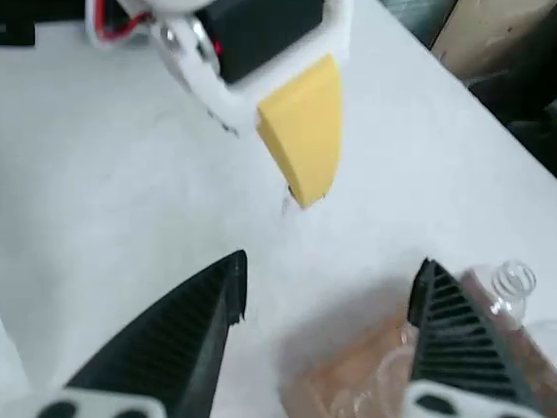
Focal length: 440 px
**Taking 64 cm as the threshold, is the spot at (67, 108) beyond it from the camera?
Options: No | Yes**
No

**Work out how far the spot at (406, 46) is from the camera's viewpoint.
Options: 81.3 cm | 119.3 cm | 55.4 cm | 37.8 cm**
55.4 cm

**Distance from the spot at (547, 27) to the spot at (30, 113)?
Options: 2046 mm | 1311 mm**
1311 mm

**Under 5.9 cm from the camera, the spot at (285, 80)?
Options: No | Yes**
No

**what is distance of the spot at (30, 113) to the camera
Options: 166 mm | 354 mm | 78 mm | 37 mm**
354 mm

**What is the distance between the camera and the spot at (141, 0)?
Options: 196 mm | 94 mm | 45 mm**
94 mm

